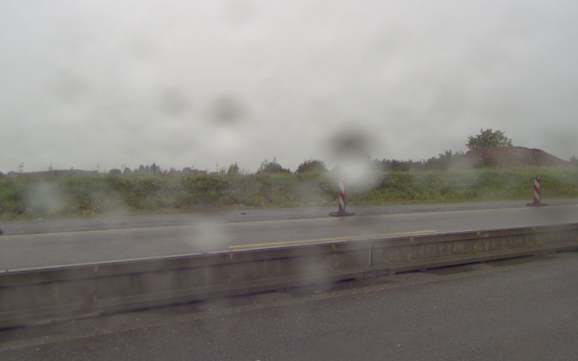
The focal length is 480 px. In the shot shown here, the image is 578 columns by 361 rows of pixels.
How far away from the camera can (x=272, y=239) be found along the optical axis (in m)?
9.63

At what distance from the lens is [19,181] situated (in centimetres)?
1818

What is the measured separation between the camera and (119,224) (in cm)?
1184

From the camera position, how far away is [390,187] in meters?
28.7

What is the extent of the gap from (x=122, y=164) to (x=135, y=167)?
847 millimetres

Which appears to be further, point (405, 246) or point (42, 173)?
point (42, 173)

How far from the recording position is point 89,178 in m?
20.1

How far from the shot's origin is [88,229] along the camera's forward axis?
34.6 ft

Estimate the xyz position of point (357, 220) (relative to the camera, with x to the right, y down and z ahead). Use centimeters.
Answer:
(184, 105, 1344)

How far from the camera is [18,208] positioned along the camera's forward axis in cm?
1711

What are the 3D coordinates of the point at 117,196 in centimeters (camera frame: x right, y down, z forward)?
(-720, 63, 1943)

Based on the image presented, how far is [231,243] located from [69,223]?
17.2 ft

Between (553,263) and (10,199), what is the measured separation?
1730 cm

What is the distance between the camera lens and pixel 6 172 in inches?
847

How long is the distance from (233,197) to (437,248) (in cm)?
1560

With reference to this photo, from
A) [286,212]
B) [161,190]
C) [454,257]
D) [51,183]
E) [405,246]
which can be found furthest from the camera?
[161,190]

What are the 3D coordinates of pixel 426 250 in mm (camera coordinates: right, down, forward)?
(2004, 987, 7348)

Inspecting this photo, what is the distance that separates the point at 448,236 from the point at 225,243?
12.8 ft

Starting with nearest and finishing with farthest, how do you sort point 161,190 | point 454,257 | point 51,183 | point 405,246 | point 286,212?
point 405,246 < point 454,257 < point 286,212 < point 51,183 < point 161,190

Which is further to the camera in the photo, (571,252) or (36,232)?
(36,232)

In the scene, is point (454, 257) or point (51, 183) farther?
point (51, 183)

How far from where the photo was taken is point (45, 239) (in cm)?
885

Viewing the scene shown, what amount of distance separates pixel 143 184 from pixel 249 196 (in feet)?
15.8
